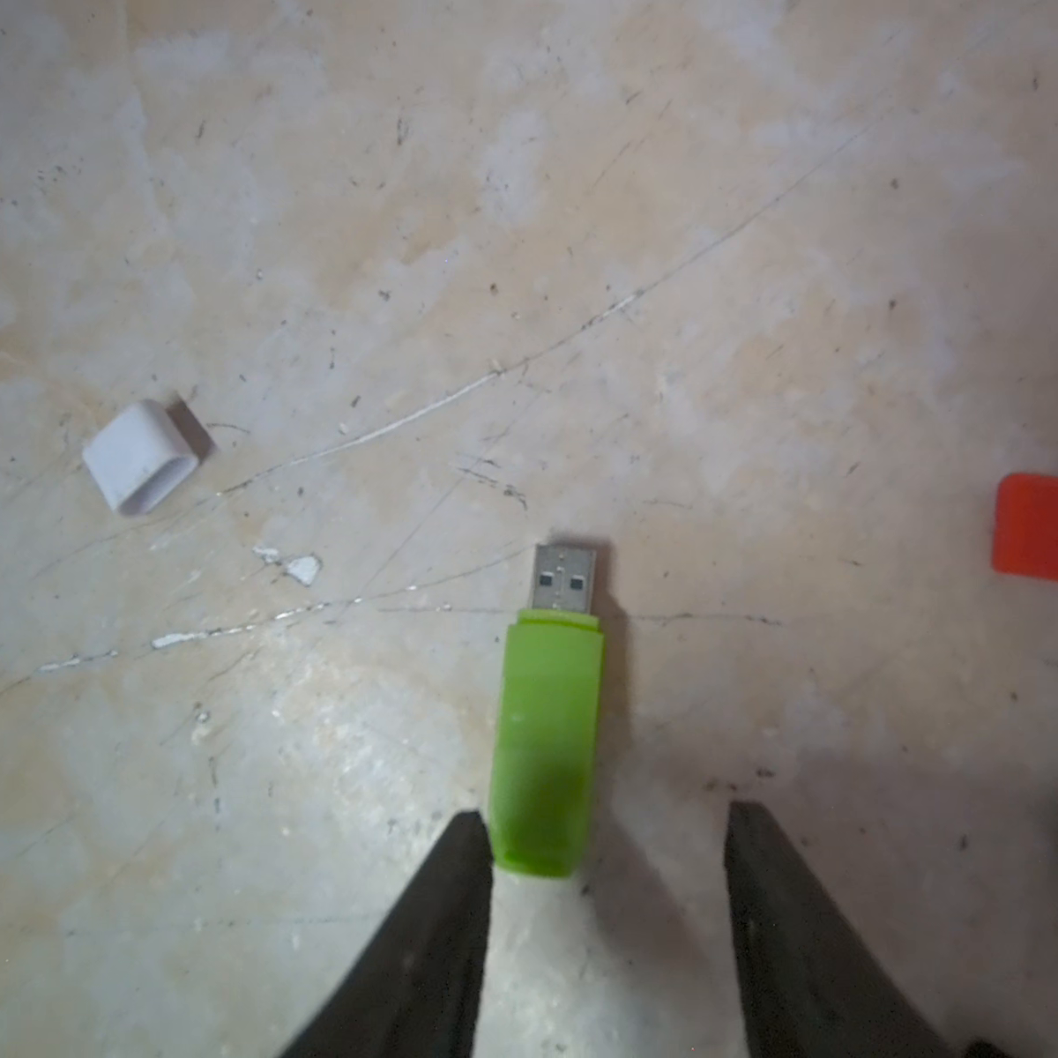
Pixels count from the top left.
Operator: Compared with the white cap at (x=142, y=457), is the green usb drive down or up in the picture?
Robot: down
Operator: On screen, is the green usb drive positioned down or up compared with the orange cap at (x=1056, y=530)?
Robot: down
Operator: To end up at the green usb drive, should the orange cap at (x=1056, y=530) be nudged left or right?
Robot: left
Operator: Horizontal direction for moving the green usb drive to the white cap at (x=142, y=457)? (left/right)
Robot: left
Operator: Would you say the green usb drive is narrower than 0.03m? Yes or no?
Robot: Yes.
